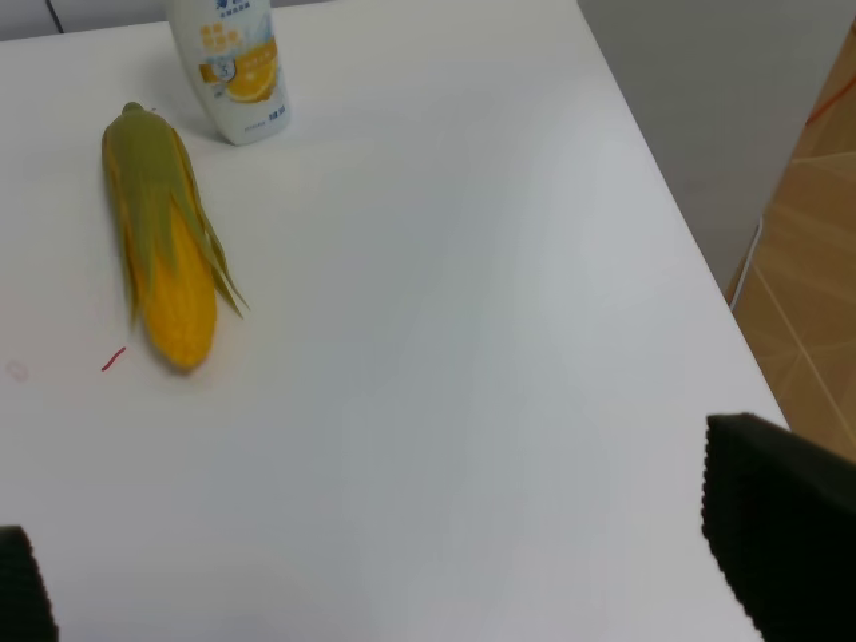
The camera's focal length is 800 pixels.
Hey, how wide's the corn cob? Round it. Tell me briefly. 5 cm, roughly.
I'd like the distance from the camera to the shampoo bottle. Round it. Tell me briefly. Looks like 46 cm.
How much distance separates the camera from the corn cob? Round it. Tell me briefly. Close to 41 cm.
